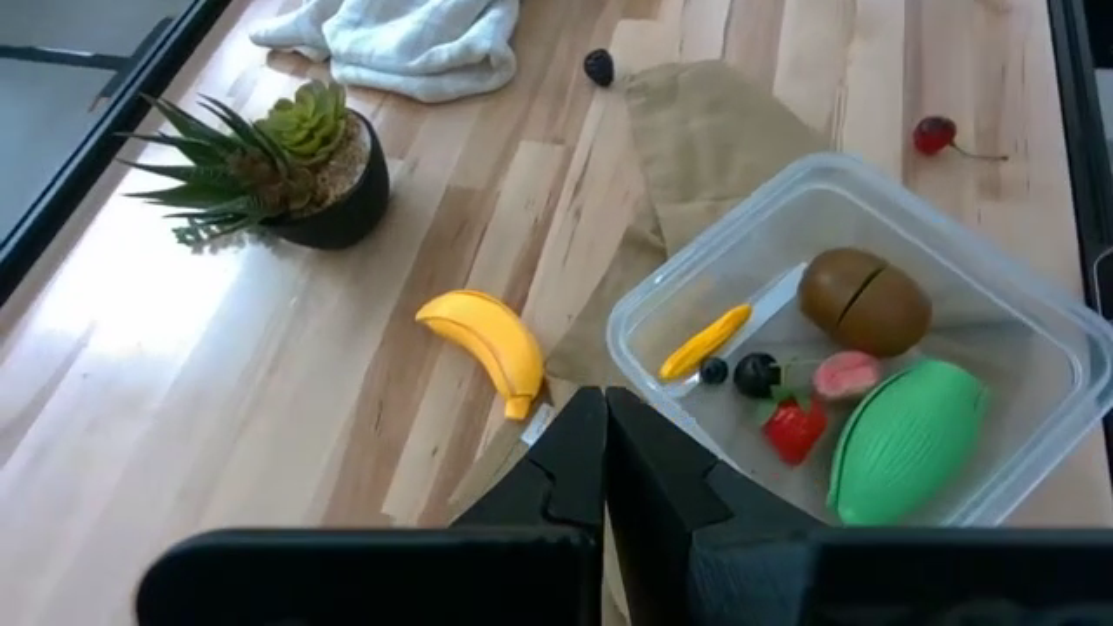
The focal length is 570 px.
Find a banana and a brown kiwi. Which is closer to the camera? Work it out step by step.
Banana: pixel (465, 315), depth ≈ 33.6 cm
Brown kiwi: pixel (859, 296), depth ≈ 28.7 cm
Comparison: 28.7 < 33.6
Closer to the camera: brown kiwi
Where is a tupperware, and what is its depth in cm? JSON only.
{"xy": [1018, 331], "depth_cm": 27.4}
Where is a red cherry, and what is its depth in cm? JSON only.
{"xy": [936, 131], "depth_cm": 36.5}
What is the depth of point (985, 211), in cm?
35.2
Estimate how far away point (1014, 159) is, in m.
0.37
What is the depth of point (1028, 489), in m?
0.22
